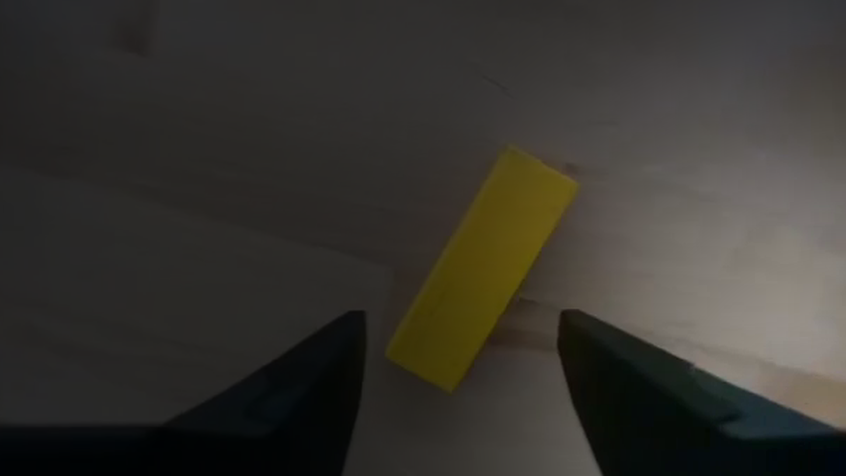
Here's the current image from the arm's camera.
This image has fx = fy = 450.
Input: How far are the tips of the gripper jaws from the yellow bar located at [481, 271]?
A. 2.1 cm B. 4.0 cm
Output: A
